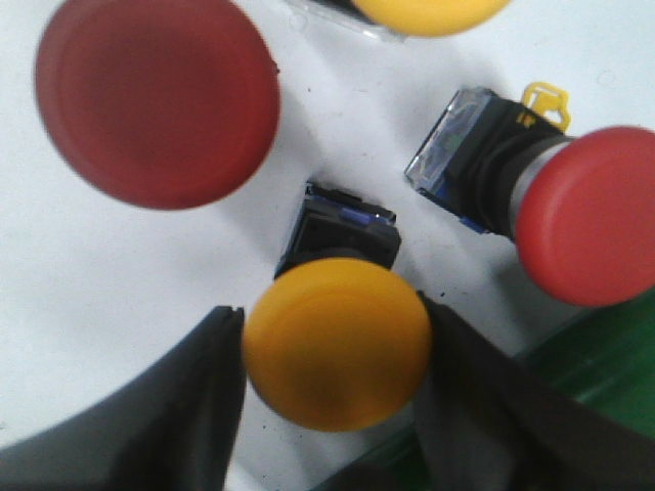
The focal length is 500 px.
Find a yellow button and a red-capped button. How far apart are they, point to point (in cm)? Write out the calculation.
Yellow button: pixel (338, 337), depth ≈ 10.4 cm
Red-capped button: pixel (585, 224), depth ≈ 10.1 cm
Offset across the image ≈ 5.5 cm
Depth offset = 10.4 - 10.1 = 0.3 cm
Straight-line distance = √(offset across the image² + depth offset²) = √(5.5² + 0.3²) = 5.5 cm
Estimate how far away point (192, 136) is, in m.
0.083
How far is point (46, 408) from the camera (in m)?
0.178
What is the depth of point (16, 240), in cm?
15.8
